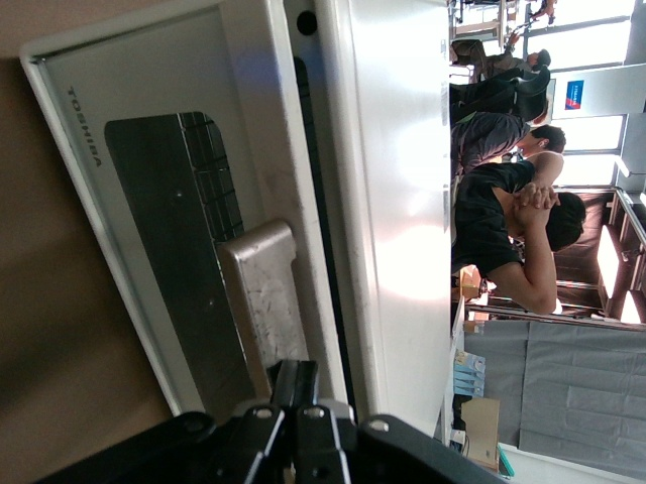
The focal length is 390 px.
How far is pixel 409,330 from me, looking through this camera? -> 241 millimetres
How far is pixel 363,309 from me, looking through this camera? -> 172 millimetres
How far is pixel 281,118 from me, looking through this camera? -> 136 millimetres
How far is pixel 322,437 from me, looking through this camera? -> 95 millimetres
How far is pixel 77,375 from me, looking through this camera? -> 263 millimetres
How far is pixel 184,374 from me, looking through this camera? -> 287 millimetres
